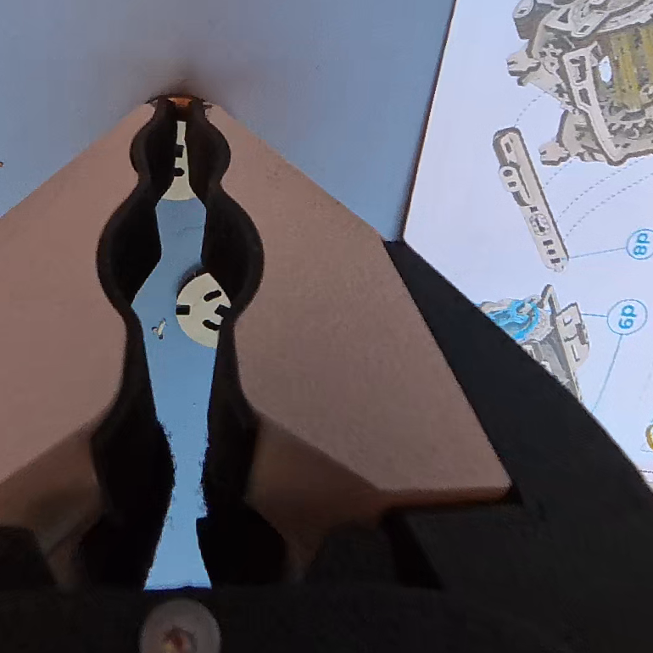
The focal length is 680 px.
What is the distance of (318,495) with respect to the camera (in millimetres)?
73

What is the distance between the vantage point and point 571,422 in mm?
81

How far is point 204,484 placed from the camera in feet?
0.717

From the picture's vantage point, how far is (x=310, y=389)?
7.9 cm

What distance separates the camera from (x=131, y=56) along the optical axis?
14.0cm

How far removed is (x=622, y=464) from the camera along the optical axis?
78 millimetres
